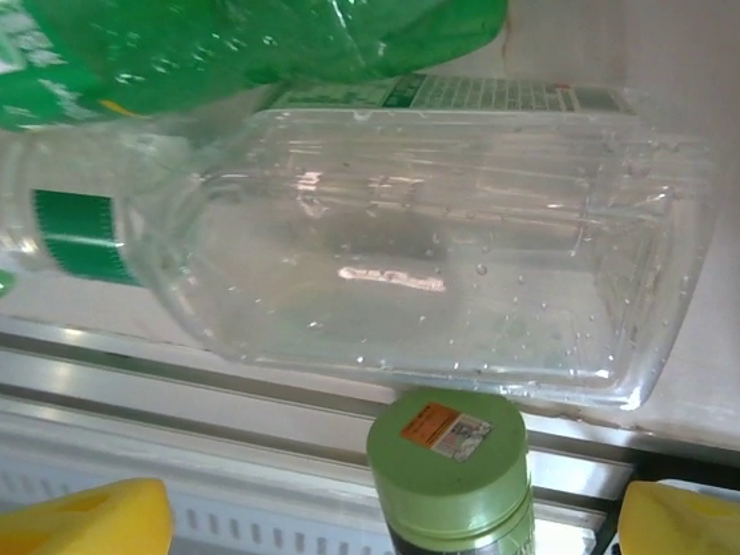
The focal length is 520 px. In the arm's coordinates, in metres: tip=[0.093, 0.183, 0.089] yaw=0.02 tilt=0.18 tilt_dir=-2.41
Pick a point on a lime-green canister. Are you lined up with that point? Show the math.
Lime-green canister: at (461, 533)
Where the gripper would land: (432, 287)
Error right in the picture: about 0.015 m
Error up in the picture: about -0.052 m
Picture right, in the arm's axes = (cos(yaw), sin(yaw)) = (cos(0.02), sin(0.02)) = (1.000, 0.020)
Picture up, in the arm's axes = (-sin(yaw), cos(yaw)) = (-0.020, 1.000)
Move = error right * picture right + error up * picture up = 0.015 * (1.000, 0.020) + (-0.052) * (-0.020, 1.000) = (0.016, -0.052) m
Target = tip + move = (0.093, 0.183) + (0.016, -0.052) = (0.109, 0.131) m
Length of the move = sqrt(0.016^2 + (-0.052)^2) = 0.054 m
Lined up (within 0.02 m)? 0.054 >= 0.02, so no
